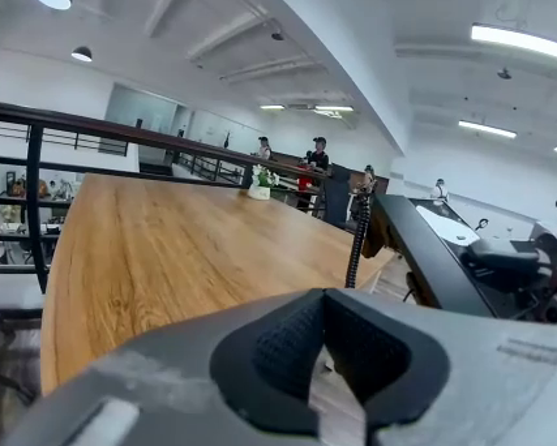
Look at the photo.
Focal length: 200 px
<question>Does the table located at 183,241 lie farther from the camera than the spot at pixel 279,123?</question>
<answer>nope</answer>
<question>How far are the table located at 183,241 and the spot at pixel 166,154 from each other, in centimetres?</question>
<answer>618.7 cm</answer>
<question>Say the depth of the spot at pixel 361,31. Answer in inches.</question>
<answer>58.3 in</answer>
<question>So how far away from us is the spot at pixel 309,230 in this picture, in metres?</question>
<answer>0.842 m</answer>
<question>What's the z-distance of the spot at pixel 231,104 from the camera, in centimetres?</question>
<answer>595.9 cm</answer>
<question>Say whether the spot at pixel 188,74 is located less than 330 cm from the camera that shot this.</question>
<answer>nope</answer>
